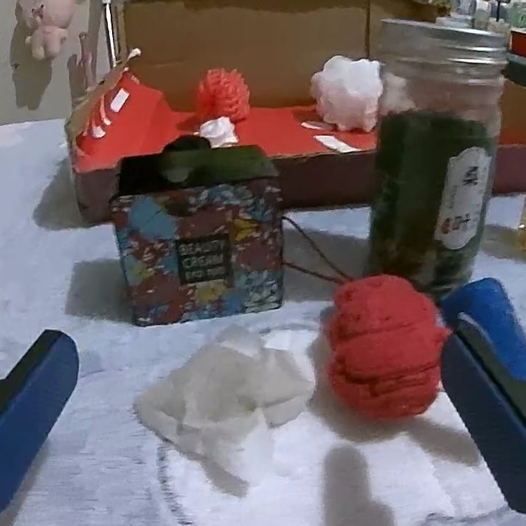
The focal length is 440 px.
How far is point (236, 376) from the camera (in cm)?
14.2
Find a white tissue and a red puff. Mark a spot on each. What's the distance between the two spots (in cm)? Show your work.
White tissue: at (218, 407), depth ~ 13.4 cm
Red puff: at (222, 92), depth ~ 40.6 cm
Difference across the image ~ 17.5 cm
Depth difference = 40.6 - 13.4 = 27.2 cm
Straight-line distance = sqrt(difference across the image**2 + depth difference**2) = sqrt(17.5**2 + 27.2**2) = 32.3 cm
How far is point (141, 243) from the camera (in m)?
0.170
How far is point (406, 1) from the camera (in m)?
0.466
